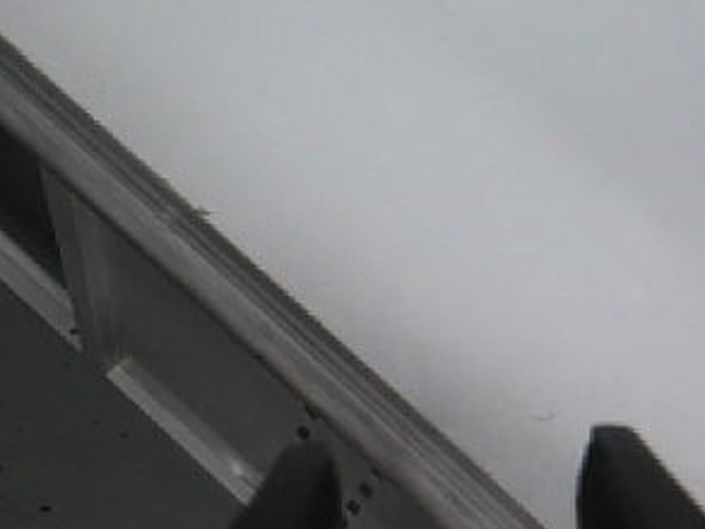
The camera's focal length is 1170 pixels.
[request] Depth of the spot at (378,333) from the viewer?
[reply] Relative to the camera, the spot at (378,333) sits at a depth of 12.0 in.
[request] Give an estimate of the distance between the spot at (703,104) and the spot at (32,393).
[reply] The straight-line distance between the spot at (703,104) and the spot at (32,393) is 38.3 in.
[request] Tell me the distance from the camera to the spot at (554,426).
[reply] The spot at (554,426) has a depth from the camera of 11.5 in.
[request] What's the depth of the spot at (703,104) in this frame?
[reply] The camera depth at the spot at (703,104) is 9.9 in.
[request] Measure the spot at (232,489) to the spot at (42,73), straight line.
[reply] The distance separating the spot at (232,489) and the spot at (42,73) is roughly 16.6 in.
